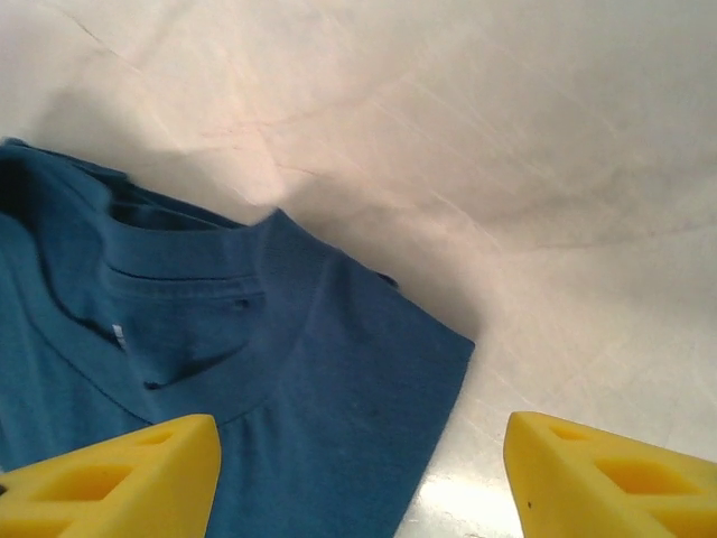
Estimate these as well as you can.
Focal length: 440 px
### Range to point (x=264, y=17), in meters?
Roughly 0.164 m

### Range to point (x=455, y=83), in meters?
Roughly 0.135 m

### Range to point (x=614, y=42), in meters?
Roughly 0.116 m

### Range to point (x=230, y=288), in meters?
Roughly 0.165 m

